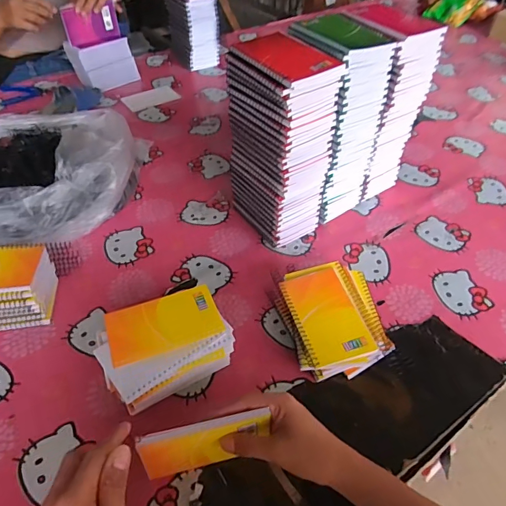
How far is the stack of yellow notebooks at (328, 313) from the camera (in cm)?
54.4
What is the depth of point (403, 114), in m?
0.633
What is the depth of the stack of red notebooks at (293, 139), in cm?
61.3
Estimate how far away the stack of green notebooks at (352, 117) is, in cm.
65.1
